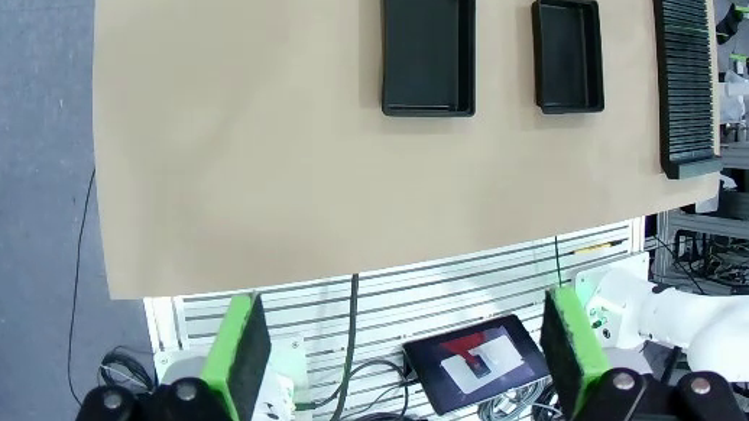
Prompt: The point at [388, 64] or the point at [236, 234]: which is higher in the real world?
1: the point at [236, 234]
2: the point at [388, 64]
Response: 2

